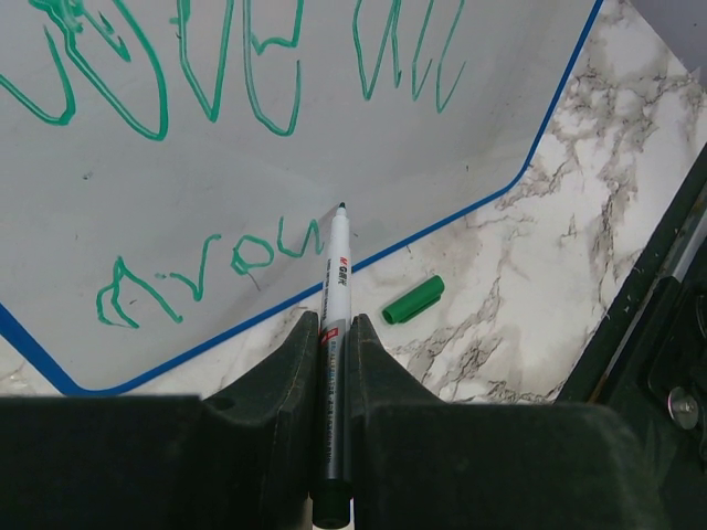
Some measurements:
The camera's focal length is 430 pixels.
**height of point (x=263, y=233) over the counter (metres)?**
0.053

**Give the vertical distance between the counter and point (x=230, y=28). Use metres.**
0.124

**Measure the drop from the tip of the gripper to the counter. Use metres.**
0.088

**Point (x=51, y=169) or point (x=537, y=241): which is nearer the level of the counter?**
point (x=537, y=241)

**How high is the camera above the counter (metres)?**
0.229

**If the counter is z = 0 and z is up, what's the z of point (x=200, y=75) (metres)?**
0.115

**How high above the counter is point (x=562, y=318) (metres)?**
0.000

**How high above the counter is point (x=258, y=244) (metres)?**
0.049

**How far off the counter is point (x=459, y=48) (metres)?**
0.104

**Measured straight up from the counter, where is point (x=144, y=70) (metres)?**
0.119

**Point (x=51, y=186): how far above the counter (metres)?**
0.098

